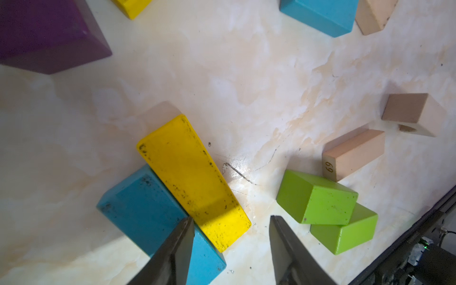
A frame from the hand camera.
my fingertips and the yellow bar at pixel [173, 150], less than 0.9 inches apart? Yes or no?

no

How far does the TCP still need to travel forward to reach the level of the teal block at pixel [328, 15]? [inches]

about 3 inches

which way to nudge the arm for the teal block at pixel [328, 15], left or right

right

